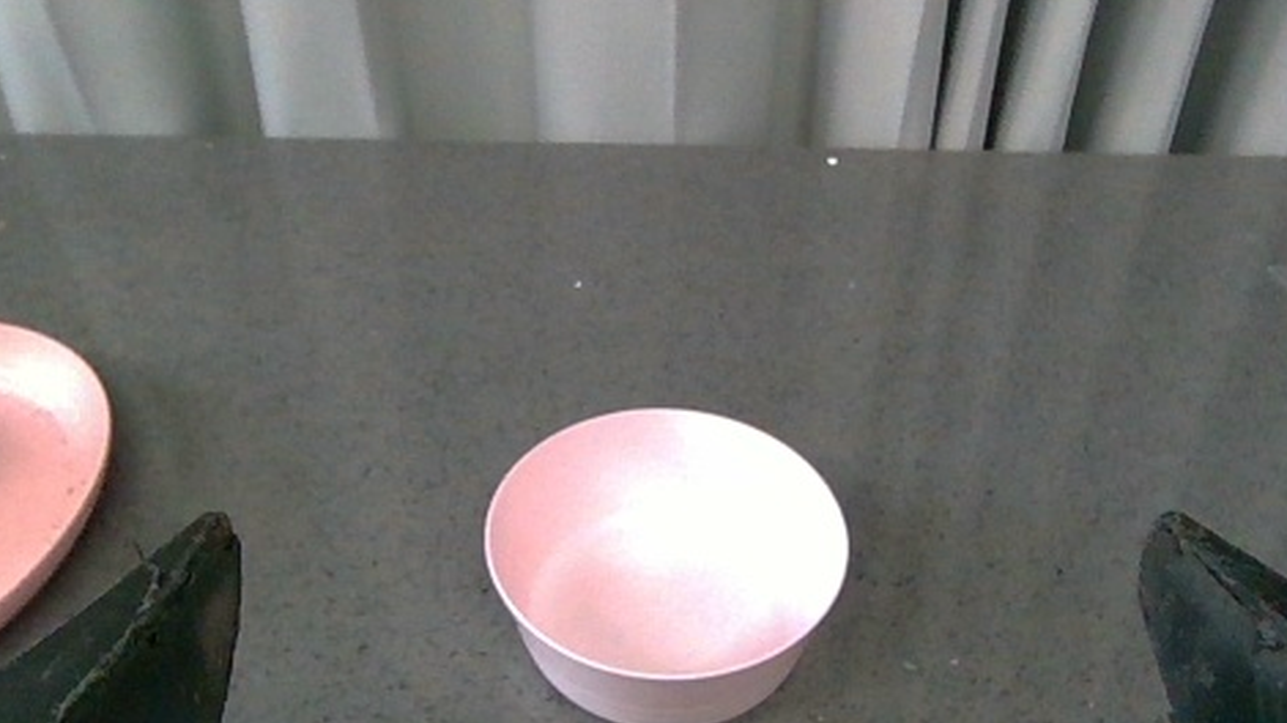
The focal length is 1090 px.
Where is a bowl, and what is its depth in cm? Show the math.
Position in the image: (664, 546)
Opposite edges: (546, 441), (782, 677)
Apparent span = √((782 - 546)² + (677 - 441)²) = 334 px
Physical span ≈ 12.3 cm
Depth = focal length · physical span / apparent span = 1090 · 12.3 / 334 = 40.1 cm
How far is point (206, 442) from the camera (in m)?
0.478
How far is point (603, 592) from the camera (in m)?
0.405
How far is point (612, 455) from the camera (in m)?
0.426
